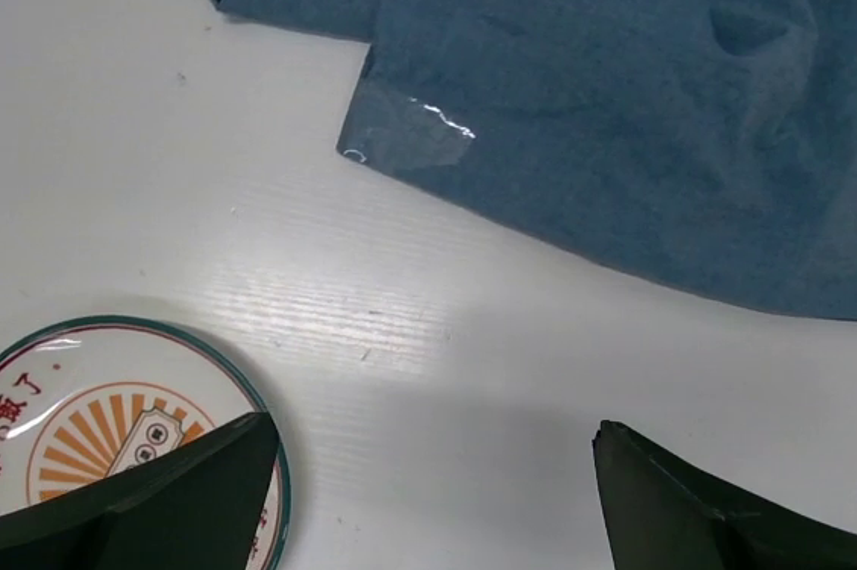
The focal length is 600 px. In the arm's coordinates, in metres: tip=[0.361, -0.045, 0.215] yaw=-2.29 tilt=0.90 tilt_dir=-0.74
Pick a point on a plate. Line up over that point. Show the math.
Plate: at (93, 396)
Going straight down, the gripper lands at: (437, 396)
Gap right in the image ≈ -0.200 m
Gap up in the image ≈ -0.002 m
Image right, in the arm's axes = (cos(yaw), sin(yaw)) = (cos(-2.29), sin(-2.29)) = (-0.659, -0.752)
Image up, in the arm's axes = (-sin(yaw), cos(yaw)) = (0.752, -0.659)
Move = gap right * image right + gap up * image up = -0.200 * (-0.659, -0.752) + (-0.002) * (0.752, -0.659) = (0.130, 0.152) m
New position = tip + move = (0.361, -0.045) + (0.130, 0.152) = (0.491, 0.107) m
Distance to move = sqrt(0.130^2 + 0.152^2) = 0.200 m
Already lined up (within 0.02 m)? 0.200 >= 0.02, so no
